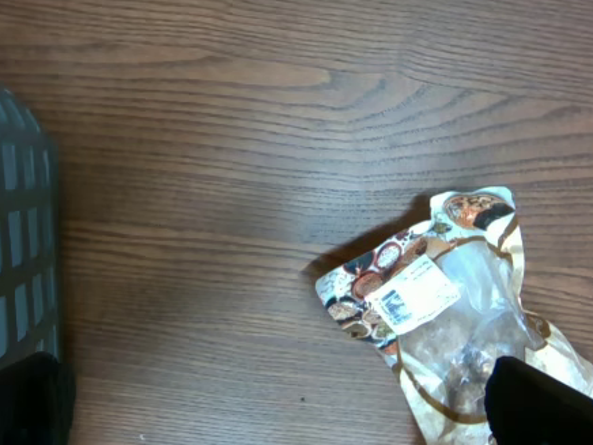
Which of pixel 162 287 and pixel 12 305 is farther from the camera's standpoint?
pixel 162 287

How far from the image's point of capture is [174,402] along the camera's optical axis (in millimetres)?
321

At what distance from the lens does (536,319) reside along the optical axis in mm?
326

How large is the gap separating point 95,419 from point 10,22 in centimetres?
28.4

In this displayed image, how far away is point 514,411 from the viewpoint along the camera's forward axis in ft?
0.28

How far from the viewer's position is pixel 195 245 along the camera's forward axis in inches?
12.23

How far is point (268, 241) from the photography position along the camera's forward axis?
1.035 ft

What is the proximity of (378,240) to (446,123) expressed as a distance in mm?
97

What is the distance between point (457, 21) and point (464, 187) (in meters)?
0.12

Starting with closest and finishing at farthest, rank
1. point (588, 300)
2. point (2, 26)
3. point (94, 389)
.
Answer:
point (2, 26), point (94, 389), point (588, 300)

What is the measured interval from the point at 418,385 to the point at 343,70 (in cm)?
23.0

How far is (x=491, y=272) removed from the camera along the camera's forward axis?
11.87 inches

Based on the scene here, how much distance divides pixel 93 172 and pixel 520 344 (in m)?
0.32

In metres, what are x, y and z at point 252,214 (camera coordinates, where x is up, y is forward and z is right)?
(0.006, 0.312, -0.032)

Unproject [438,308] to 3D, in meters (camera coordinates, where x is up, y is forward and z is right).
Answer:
(-0.056, 0.295, 0.093)

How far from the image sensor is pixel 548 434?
0.08 metres

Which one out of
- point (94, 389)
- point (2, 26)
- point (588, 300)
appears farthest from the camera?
point (588, 300)

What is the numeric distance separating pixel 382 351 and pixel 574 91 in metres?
0.23

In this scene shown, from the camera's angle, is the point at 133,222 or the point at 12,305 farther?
the point at 133,222

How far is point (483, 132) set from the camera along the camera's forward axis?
323mm

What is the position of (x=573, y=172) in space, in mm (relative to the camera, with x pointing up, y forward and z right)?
(37, 333, 204)

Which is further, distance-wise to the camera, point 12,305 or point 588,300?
point 588,300

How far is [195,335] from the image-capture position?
12.50 inches
